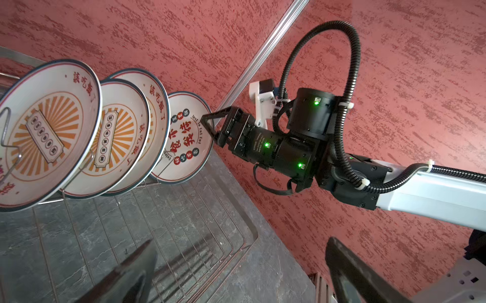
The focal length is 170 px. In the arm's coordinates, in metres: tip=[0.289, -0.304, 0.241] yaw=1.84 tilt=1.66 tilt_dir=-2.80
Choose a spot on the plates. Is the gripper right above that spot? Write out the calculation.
Plates: at (52, 131)
Where the gripper would land: below the picture
Error right in the picture ~ -0.195 m
Error up in the picture ~ 0.140 m
Picture right, in the arm's axes = (cos(yaw), sin(yaw)) = (cos(1.84), sin(1.84)) = (-0.266, 0.964)
Picture up, in the arm's axes = (-sin(yaw), cos(yaw)) = (-0.964, -0.266)
Move = error right * picture right + error up * picture up = -0.195 * (-0.266, 0.964) + 0.140 * (-0.964, -0.266) = (-0.083, -0.225) m
Target = tip + move = (0.289, -0.304) + (-0.083, -0.225) = (0.206, -0.529) m
Distance to move = sqrt((-0.083)**2 + (-0.225)**2) = 0.240 m
Lined up (within 0.02 m)? 0.240 >= 0.02, so no
